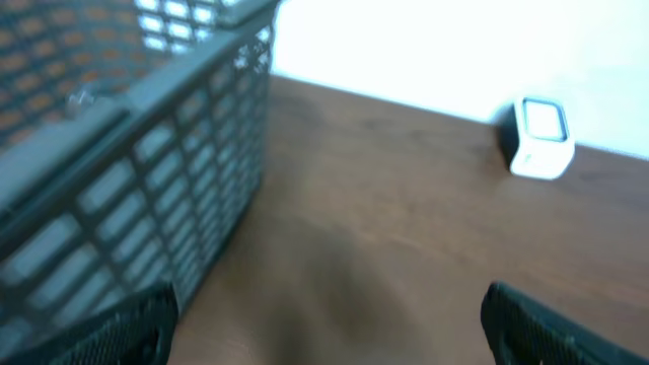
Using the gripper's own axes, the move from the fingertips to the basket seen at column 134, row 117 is 7.7 cm left, 3.8 cm up and 5.9 cm forward.
